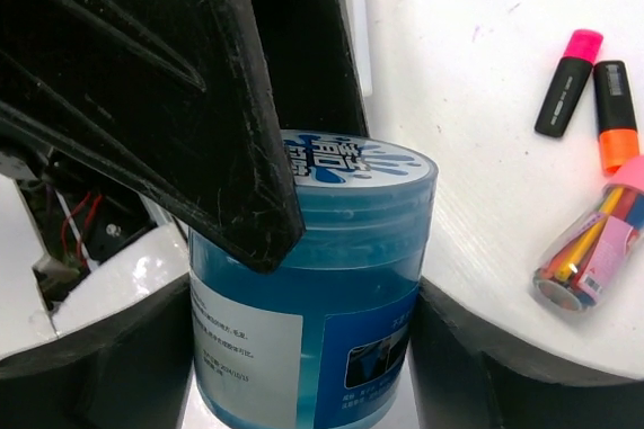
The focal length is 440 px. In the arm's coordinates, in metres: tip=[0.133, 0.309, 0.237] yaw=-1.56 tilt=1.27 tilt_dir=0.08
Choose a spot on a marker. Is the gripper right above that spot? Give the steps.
Marker: at (574, 66)
Spot straight below the gripper: (302, 283)
Gap right in the image: about 0.185 m
Gap up in the image: about 0.235 m
Image right, in the arm's axes = (cos(yaw), sin(yaw)) = (cos(-1.56), sin(-1.56)) = (0.011, -1.000)
Image up, in the arm's axes = (-sin(yaw), cos(yaw)) = (1.000, 0.011)
Move = gap right * image right + gap up * image up = 0.185 * (0.011, -1.000) + 0.235 * (1.000, 0.011) = (0.237, -0.182) m
Goal = tip + move = (0.133, 0.309) + (0.237, -0.182) = (0.370, 0.127) m
Length of the move = sqrt(0.237^2 + (-0.182)^2) = 0.299 m
Lined up (within 0.02 m)? 0.299 >= 0.02, so no
